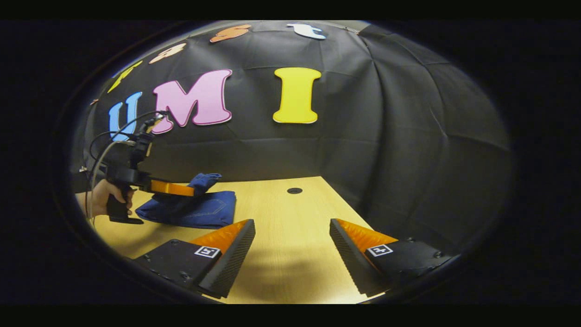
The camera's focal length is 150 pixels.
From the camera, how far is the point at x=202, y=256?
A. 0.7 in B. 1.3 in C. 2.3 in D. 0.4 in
C. 2.3 in

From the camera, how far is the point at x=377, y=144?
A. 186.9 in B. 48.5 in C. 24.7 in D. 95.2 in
C. 24.7 in

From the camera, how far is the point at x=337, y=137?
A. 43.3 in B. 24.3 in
B. 24.3 in

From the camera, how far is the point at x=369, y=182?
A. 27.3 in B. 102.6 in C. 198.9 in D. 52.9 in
A. 27.3 in

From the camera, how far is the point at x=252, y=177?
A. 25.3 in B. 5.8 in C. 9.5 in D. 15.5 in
A. 25.3 in

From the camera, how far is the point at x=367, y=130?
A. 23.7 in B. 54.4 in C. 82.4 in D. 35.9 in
A. 23.7 in

